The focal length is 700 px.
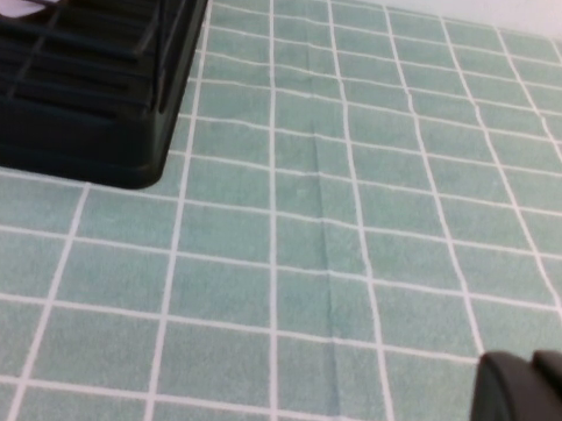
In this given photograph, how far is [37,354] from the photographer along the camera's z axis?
0.905 feet

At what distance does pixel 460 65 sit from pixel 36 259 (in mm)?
372

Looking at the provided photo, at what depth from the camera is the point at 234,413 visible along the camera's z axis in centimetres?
27.8

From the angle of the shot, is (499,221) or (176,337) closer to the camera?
(176,337)

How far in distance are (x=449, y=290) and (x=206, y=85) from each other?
7.95 inches

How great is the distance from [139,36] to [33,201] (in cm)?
15.8

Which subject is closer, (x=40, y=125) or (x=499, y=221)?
(x=40, y=125)

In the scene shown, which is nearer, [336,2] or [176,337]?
[176,337]

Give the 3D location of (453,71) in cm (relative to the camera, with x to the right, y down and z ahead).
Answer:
(13.0, -10.6, 54.5)

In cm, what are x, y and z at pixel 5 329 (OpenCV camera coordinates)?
(-11.2, 4.9, 28.1)

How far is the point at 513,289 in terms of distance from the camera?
37.5 centimetres

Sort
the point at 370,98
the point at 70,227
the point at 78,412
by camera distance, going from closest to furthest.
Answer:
the point at 78,412 → the point at 70,227 → the point at 370,98

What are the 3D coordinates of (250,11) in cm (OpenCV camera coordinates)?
(-2.4, -15.5, 54.6)

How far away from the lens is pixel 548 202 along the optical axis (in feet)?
1.452

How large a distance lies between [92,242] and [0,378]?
81mm

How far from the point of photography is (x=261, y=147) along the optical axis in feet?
1.365

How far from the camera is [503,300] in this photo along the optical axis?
0.366 meters

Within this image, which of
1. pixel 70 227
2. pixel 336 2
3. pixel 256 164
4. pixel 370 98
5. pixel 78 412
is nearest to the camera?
pixel 78 412

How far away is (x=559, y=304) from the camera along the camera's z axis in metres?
0.375

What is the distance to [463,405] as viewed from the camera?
1.016ft

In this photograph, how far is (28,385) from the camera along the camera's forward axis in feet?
0.870

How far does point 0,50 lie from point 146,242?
14.5 cm
